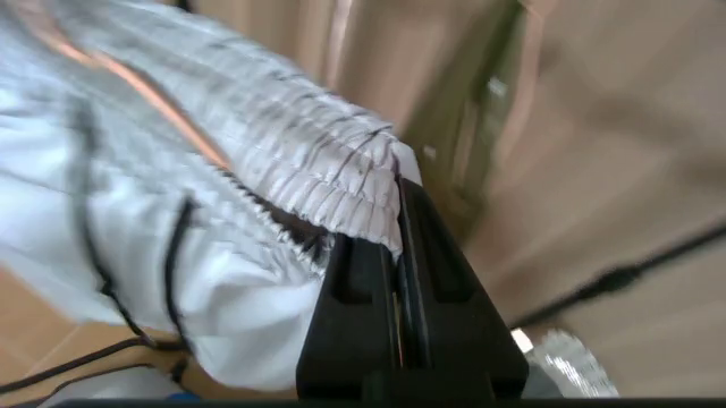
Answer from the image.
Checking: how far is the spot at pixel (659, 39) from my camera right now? ~50 cm
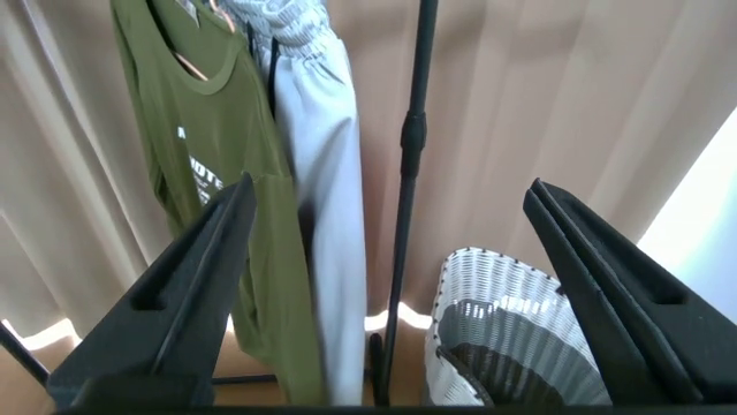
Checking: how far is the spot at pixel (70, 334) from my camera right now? ~102 cm
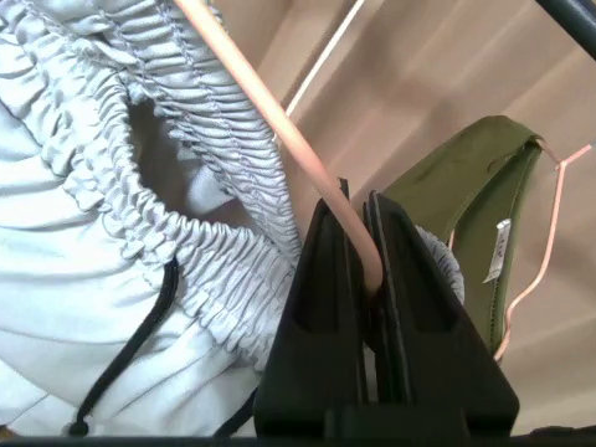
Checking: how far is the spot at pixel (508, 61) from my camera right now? ~50 cm
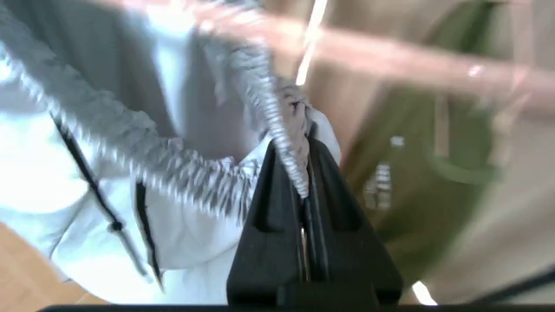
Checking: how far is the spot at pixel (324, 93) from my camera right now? ~76 cm
